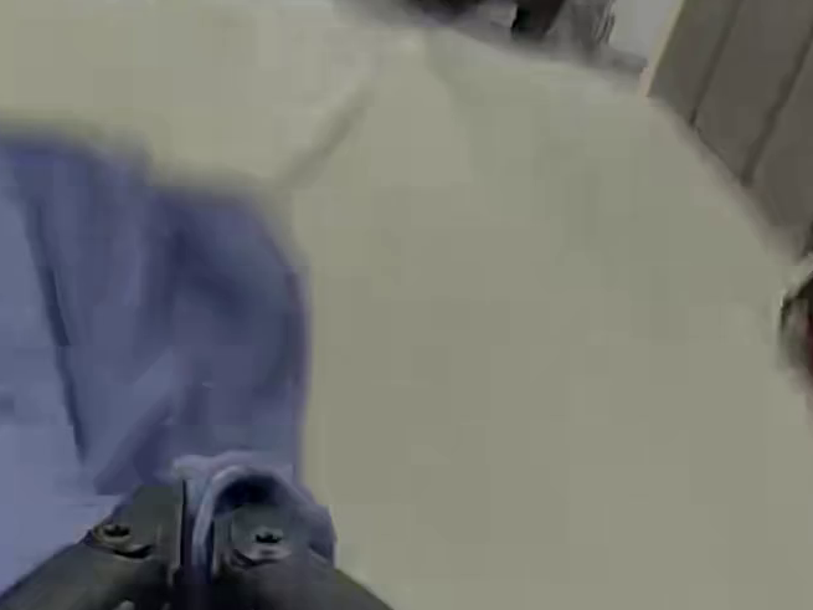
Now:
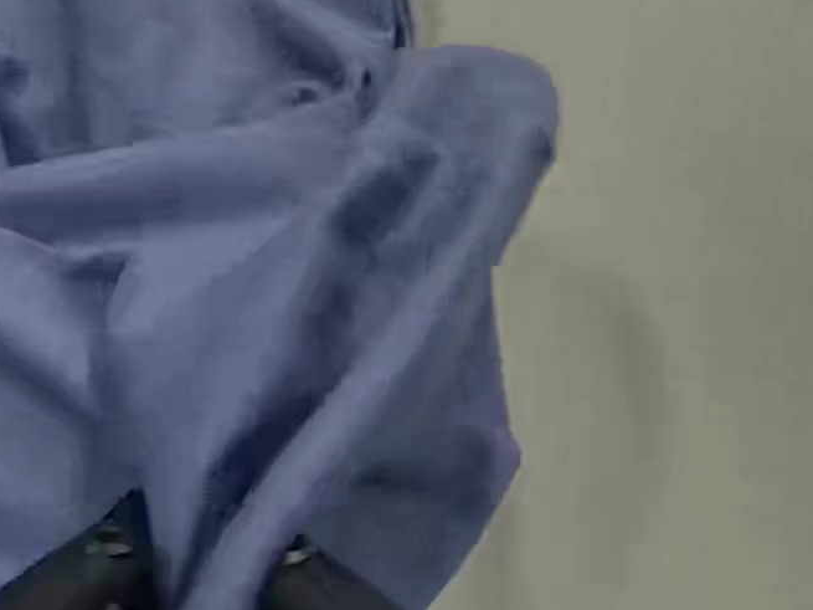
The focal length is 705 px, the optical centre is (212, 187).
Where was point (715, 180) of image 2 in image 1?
[522, 563]
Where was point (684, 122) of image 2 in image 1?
[505, 513]
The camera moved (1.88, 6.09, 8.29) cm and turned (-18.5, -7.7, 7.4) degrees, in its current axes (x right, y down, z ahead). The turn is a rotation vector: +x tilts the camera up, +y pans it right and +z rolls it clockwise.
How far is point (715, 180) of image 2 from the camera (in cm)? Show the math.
Same point in image 1: (522, 563)
Lens distortion: too large to triangulate
Depth: about 21.1 cm
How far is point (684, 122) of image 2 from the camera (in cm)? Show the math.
Same point in image 1: (505, 513)
Lens distortion: too large to triangulate
Depth: about 22.9 cm
